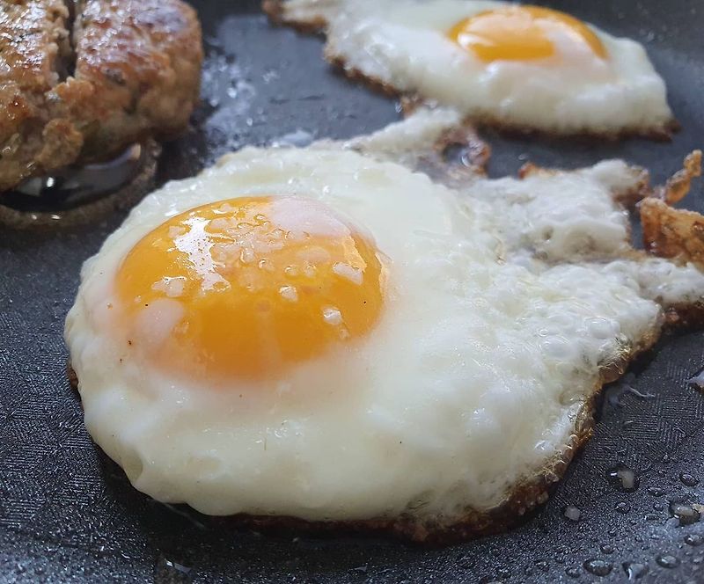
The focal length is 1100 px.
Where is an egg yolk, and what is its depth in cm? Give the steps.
Position in the image: (251, 286)
Edges: (119, 296), (383, 275)
Span in the image = √((383 - 119)² + (296 - 275)²) = 265 px
True span ≈ 4.1 cm
Distance = focal length × true span / span in the image = 1100 × 4.1 / 265 = 17.0 cm
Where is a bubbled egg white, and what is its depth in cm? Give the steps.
Position in the image: (370, 387)
Edges: (75, 361), (656, 330)
Span in the image = √((656 - 75)² + (361 - 330)²) = 582 px
True span ≈ 9.0 cm
Distance = focal length × true span / span in the image = 1100 × 9.0 / 582 = 17.0 cm
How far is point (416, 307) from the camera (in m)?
0.176
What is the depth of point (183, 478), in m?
0.162
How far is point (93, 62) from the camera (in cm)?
21.4
